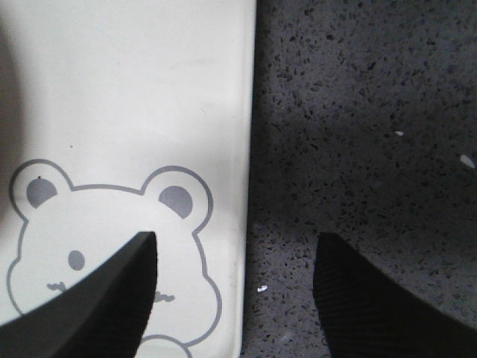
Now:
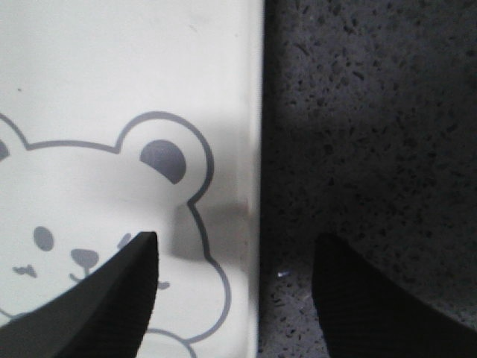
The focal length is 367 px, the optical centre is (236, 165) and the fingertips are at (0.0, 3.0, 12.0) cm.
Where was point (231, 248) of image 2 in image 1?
[223, 268]
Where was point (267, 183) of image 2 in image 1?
[251, 219]
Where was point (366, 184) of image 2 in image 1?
[320, 222]
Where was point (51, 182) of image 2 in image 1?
[87, 215]
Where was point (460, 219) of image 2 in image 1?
[386, 248]
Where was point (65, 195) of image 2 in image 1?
[97, 226]
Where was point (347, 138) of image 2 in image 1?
[307, 189]
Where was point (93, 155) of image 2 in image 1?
[122, 196]
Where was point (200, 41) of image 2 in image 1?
[207, 119]
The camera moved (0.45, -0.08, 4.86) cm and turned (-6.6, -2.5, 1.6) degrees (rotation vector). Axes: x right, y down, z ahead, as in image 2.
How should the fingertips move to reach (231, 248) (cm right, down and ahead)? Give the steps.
Match in image 1: (223, 268)
Lens distortion: small
Corrected for the turn = (223, 268) rotated by (6.6, 2.5, -1.6) degrees = (241, 224)
Disparity in y = 224 - 248 = -24 px
Pixels from centre = 224 - 165 = 59 px
Depth = (focal length * move down - pixels from centre * move ahead) / disparity = (367 * (-0.08) - 59 * 4.86) / (-24) = (-29.36 - 286.74) / (-24) = -316.1 / (-24) = 13.2 cm
Right of the camera = (x - centre x) * depth / focal length = (231 - 236) * 13.2 / 367 = -0.2 cm
Down from the camera = (y - centre y) * depth / focal length = (248 - 165) * 13.2 / 367 = 3.0 cm
Offset = (right, down, depth) - fingertips = (-0.2, 3.0, 13.2) - (0.0, 3.0, 12.0) = (-0.2, 0.0, 1.2) cm
Between the fingers? maybe
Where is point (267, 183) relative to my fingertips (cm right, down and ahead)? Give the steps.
Match in image 1: (251, 219)
Lens distortion: small
Corrected for the turn = (251, 219) rotated by (6.6, 2.5, -1.6) degrees = (268, 176)
Disparity in y = 176 - 183 = -7 px, too small to triangulate
Depth by eye ~ 12.5 cm
Right of the camera = (x - centre x) * depth / focal length = (267 - 236) * 12.5 / 367 = 1.1 cm
Down from the camera = (y - centre y) * depth / focal length = (183 - 165) * 12.5 / 367 = 0.6 cm
Offset = (right, down, depth) - fingertips = (1.1, 0.6, 12.5) - (0.0, 3.0, 12.0) = (1.1, -2.4, 0.5) cm
Between the fingers? no
